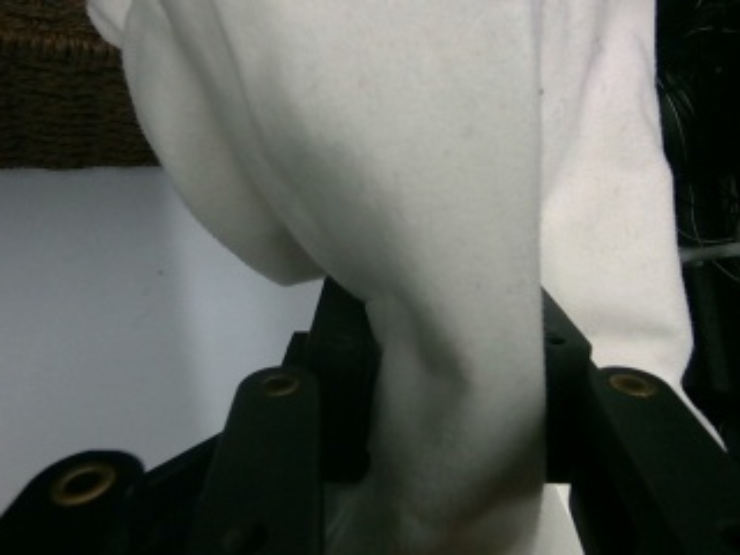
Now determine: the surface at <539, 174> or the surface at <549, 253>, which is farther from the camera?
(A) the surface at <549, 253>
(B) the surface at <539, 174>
(A)

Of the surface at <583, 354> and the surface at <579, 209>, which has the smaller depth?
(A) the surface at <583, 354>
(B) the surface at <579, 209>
(A)

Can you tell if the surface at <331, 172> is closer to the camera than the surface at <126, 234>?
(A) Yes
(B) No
(A)

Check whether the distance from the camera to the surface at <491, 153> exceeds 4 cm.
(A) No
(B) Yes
(B)

